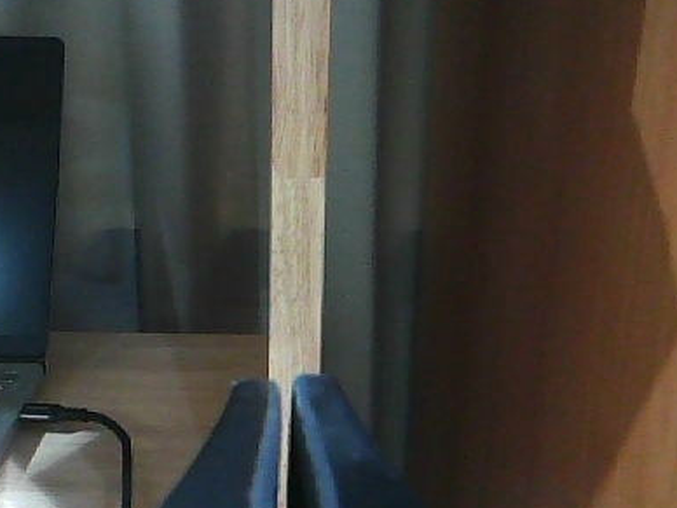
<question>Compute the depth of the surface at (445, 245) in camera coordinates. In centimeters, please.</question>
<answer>Around 68.3 centimeters.</answer>
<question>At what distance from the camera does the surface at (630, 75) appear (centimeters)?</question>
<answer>Around 37.5 centimeters.</answer>
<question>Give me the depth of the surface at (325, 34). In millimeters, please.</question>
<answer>Around 249 millimeters.</answer>
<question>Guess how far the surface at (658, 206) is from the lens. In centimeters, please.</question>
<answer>Around 36.0 centimeters.</answer>
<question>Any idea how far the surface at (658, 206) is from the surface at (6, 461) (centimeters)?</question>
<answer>Around 34.8 centimeters.</answer>
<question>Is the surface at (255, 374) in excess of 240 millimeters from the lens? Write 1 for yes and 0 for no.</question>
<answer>1</answer>
